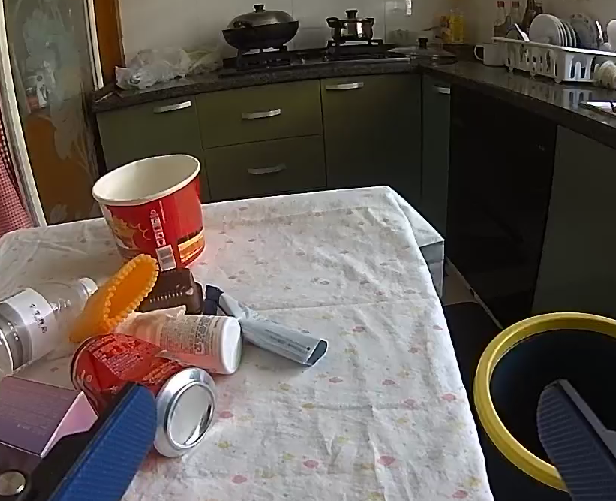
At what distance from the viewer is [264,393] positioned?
0.346 meters

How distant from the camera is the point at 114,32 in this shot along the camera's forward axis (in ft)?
5.999

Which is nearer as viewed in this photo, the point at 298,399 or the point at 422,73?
the point at 298,399

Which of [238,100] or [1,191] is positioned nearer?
[1,191]

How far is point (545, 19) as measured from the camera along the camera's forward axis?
1313 mm

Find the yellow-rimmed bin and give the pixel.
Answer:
(587, 398)

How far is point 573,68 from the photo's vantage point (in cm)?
112.1

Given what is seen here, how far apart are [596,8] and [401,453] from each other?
1653mm

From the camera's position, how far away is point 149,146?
1.667 metres

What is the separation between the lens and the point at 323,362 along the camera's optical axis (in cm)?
37.3

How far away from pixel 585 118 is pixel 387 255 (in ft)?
1.963

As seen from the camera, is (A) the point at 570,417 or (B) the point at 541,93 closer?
(A) the point at 570,417

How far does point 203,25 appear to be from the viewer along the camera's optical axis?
1933mm

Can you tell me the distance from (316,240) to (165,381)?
316 mm

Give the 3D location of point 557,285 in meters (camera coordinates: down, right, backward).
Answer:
(0.081, 0.592, -0.987)

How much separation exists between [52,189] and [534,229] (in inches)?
54.09

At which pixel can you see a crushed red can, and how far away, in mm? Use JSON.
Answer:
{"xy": [145, 372], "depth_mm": 294}

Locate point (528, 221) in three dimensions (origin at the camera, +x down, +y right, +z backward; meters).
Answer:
(-0.075, 0.563, -1.089)

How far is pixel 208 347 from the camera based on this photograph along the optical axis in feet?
1.134
